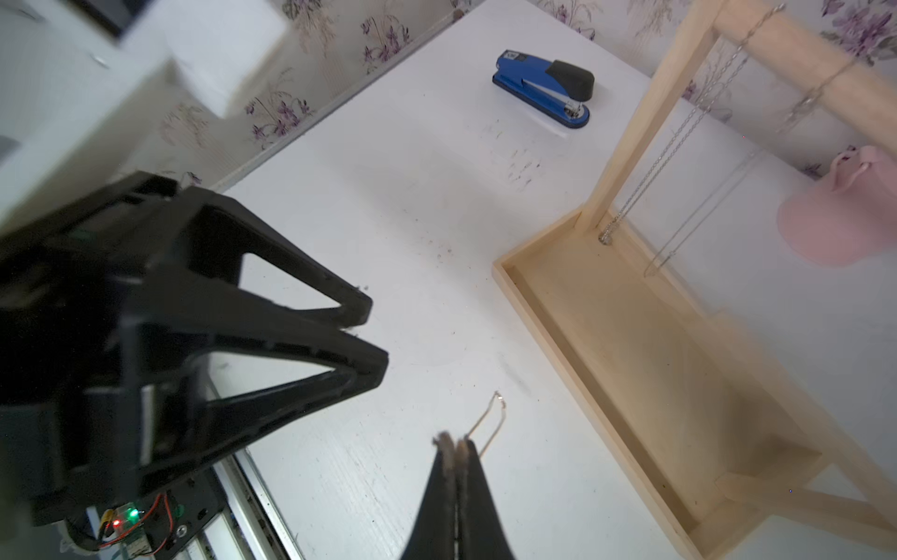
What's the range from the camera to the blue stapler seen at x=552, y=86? 425 mm
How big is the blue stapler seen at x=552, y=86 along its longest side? 137 mm
